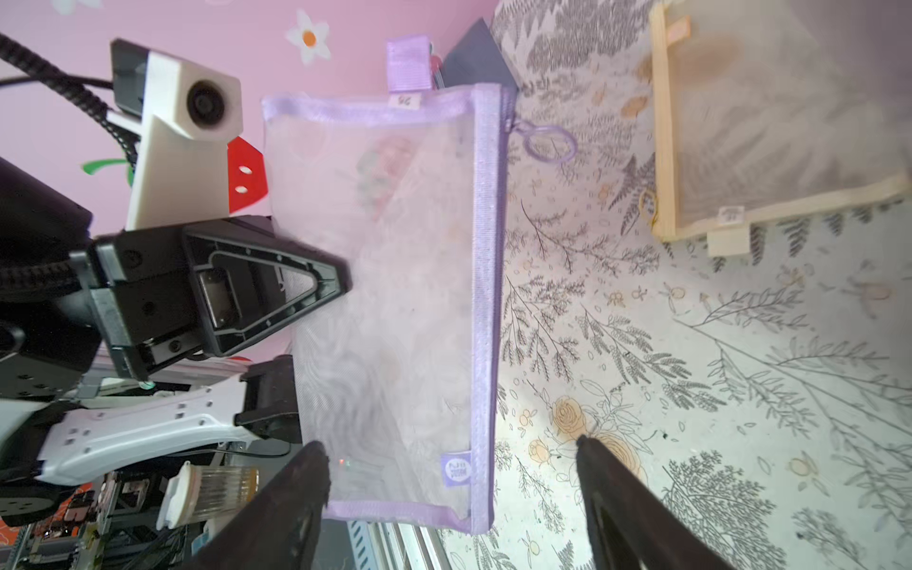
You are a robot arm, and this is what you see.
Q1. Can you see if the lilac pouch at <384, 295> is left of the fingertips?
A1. Yes.

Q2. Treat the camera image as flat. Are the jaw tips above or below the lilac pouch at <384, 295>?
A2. Below.

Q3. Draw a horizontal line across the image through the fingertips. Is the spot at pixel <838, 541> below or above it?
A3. Below.

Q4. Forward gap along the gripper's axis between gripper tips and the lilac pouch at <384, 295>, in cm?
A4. 6.2

